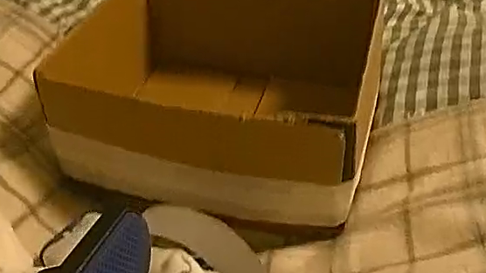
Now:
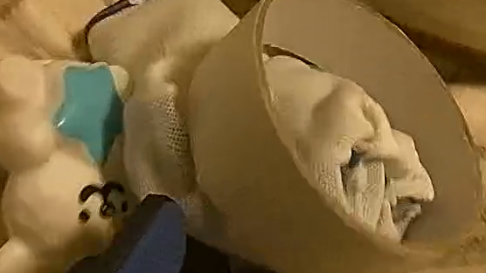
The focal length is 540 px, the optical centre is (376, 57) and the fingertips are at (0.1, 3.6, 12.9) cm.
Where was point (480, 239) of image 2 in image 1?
out of view
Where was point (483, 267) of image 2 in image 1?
out of view
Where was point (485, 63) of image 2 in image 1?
[299, 230]
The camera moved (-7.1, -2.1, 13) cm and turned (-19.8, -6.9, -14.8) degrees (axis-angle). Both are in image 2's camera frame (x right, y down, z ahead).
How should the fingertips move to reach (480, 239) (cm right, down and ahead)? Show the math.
Match in image 1: out of view, so can't triangulate
Depth ≈ 15.9 cm
Right of the camera ≈ 3.2 cm
Down from the camera ≈ 5.7 cm
From the fingertips = (right, down, depth) − fingertips = (3.2, 5.7, 15.9) − (0.1, 3.6, 12.9) = (3.1, 2.1, 3.0) cm
If I closed now, would that point be between the fingertips? no
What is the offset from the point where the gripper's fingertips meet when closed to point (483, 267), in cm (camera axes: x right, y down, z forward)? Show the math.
Match in image 1: out of view, so can't triangulate
Depth ≈ 14.9 cm
Right of the camera ≈ 3.2 cm
Down from the camera ≈ 6.2 cm
From the fingertips = (right, down, depth) − fingertips = (3.2, 6.2, 14.9) − (0.1, 3.6, 12.9) = (3.1, 2.6, 2.0) cm
If I closed now, would that point be between the fingertips? no
